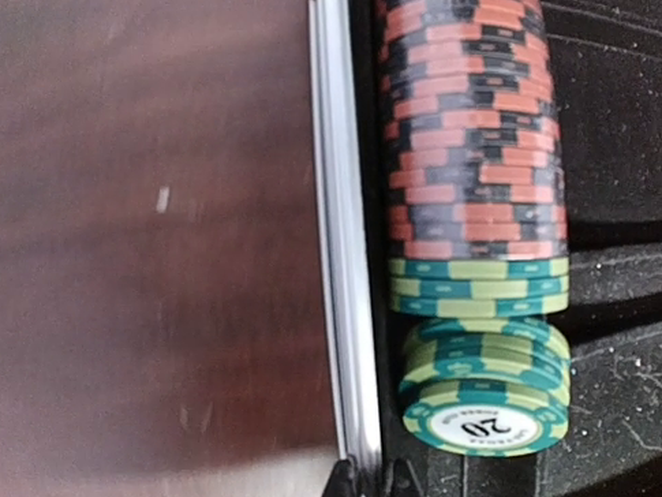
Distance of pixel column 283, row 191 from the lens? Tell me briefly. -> Close to 0.116 meters.
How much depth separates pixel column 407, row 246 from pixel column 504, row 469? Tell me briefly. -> Approximately 0.025 meters.
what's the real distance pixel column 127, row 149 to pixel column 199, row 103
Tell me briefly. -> roughly 0.022 meters
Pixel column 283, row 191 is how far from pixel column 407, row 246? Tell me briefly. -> About 0.042 meters.
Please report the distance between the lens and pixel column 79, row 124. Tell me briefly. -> The camera is 0.107 meters from pixel column 79, row 124.
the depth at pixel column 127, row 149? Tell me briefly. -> 0.109 meters or so.
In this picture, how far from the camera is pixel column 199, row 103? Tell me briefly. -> Looks like 0.112 meters.
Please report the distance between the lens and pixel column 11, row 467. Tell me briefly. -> The depth is 0.104 meters.
